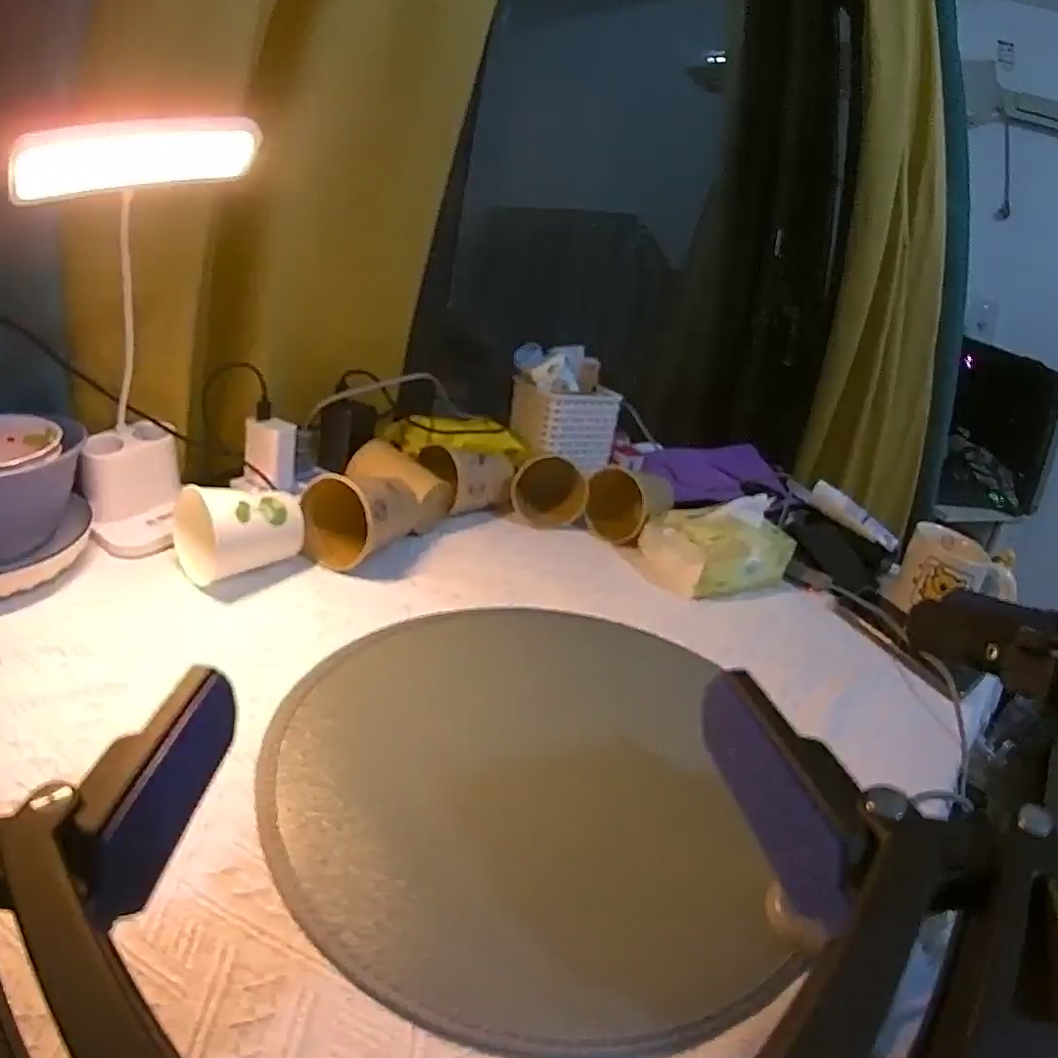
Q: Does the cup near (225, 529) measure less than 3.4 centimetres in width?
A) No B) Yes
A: A
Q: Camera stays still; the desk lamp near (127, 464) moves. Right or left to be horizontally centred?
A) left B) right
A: B
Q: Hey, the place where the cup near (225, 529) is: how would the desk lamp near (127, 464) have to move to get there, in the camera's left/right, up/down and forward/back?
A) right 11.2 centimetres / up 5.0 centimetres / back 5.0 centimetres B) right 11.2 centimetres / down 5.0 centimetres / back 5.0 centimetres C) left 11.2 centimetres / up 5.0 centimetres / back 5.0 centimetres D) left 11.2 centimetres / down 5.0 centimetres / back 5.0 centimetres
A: B
